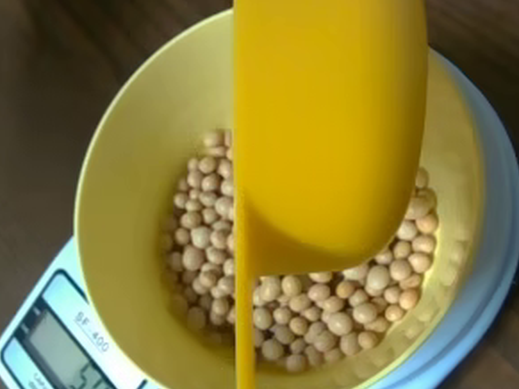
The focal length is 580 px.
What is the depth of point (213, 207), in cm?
20.2
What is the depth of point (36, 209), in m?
0.297
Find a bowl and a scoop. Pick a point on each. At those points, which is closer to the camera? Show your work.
Bowl: pixel (170, 106), depth ≈ 19.3 cm
Scoop: pixel (329, 40), depth ≈ 9.4 cm
Compare the depths: 9.4 < 19.3
Closer to the camera: scoop
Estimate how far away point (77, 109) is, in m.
0.299
